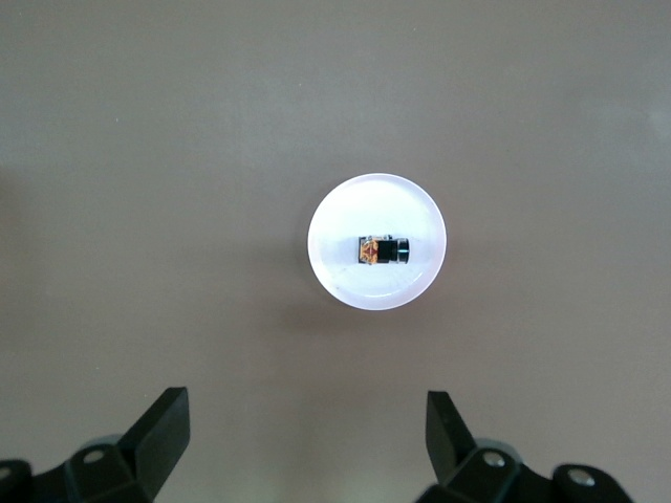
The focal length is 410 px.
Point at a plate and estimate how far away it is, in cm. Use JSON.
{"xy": [375, 203], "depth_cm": 54.8}
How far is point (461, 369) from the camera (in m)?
0.60
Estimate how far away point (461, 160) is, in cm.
54.7
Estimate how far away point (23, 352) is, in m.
0.58
